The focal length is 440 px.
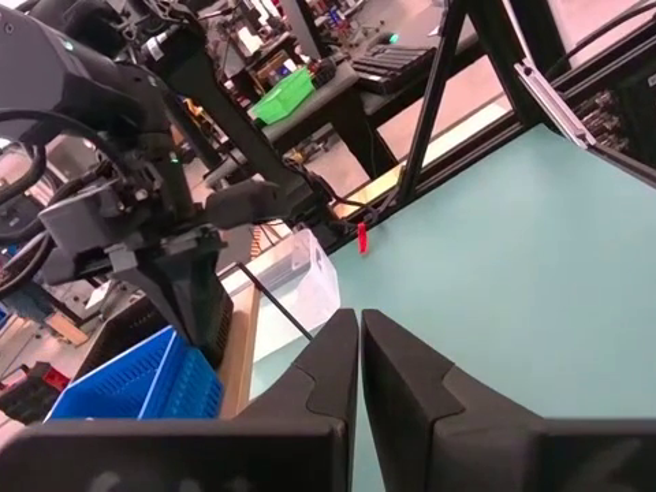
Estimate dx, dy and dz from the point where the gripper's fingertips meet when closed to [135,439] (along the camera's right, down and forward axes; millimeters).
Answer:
(-23, -5, -75)

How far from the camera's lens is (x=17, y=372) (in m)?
3.272

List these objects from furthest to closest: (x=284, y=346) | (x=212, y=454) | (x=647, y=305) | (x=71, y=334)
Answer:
(x=71, y=334)
(x=284, y=346)
(x=647, y=305)
(x=212, y=454)

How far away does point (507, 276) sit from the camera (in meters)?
0.487

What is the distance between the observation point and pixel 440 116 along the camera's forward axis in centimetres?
81.8

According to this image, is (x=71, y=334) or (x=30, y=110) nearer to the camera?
(x=30, y=110)

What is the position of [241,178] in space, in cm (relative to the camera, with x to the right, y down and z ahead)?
(-21.7, -16.8, 110.0)

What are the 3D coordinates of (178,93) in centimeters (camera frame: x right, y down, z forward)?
(-19.4, -19.8, 57.0)

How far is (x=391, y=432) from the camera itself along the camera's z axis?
0.250 ft

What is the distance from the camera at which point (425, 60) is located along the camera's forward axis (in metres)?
0.980

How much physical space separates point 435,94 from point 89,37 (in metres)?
0.470

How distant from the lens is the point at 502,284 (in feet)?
1.582

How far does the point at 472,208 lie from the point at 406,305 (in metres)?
0.174

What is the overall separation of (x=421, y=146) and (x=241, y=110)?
271mm

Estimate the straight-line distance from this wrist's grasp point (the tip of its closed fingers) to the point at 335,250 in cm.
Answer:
64.2

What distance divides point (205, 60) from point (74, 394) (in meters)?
0.408

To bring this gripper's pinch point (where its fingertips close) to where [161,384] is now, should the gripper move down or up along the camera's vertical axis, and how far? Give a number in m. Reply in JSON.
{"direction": "down", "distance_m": 0.079}

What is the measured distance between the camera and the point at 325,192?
0.719 metres

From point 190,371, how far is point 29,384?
11.431 ft

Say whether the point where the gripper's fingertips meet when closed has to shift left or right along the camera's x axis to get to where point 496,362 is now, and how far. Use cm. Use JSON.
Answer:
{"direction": "right", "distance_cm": 15.1}

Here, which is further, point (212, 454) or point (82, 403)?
point (82, 403)

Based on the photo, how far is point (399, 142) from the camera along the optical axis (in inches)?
43.49

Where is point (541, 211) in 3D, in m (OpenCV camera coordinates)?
(0.253, -0.041, 0.528)

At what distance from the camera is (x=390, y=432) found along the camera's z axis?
77 millimetres

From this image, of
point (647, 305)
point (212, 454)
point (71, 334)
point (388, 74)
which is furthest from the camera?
point (71, 334)

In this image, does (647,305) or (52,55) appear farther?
(647,305)

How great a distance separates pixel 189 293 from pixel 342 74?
35.53 inches
